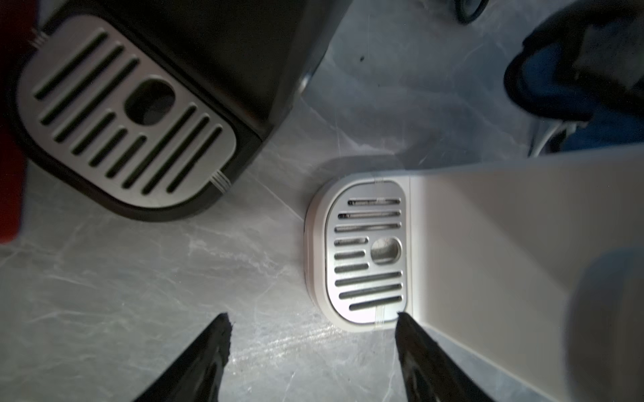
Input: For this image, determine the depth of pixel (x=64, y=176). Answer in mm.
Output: 118mm
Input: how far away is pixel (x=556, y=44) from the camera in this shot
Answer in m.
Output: 0.160m
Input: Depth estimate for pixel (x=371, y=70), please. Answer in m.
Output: 0.204m
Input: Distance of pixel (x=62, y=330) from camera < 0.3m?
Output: yes
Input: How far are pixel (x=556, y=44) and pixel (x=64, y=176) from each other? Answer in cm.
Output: 32.0cm
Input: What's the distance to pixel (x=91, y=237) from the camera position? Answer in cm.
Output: 13.8cm
